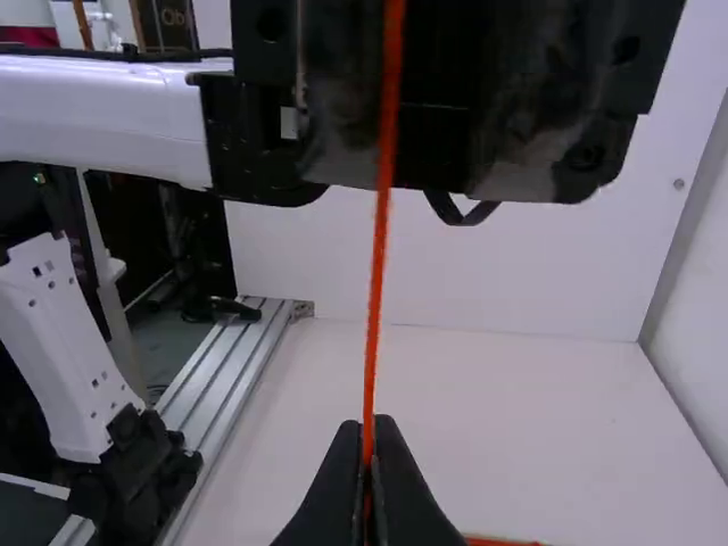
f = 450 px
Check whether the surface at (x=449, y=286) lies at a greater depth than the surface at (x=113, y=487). Yes.
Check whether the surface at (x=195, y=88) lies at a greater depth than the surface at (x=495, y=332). No.
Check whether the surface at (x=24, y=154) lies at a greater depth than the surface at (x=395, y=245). No.
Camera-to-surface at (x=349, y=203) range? 0.774 m.
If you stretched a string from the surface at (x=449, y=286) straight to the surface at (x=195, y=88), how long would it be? 0.679 m.
